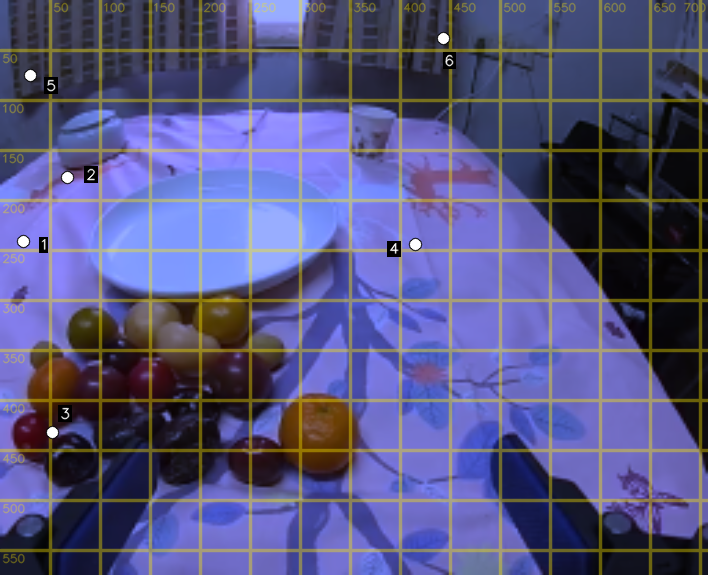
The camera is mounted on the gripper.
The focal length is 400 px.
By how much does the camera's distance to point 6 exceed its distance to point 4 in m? 0.588
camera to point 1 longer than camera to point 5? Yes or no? No.
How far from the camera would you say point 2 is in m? 0.546
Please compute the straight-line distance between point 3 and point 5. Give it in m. 1.501
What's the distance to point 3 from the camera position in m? 0.195
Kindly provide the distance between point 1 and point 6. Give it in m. 1.160
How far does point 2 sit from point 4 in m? 0.588
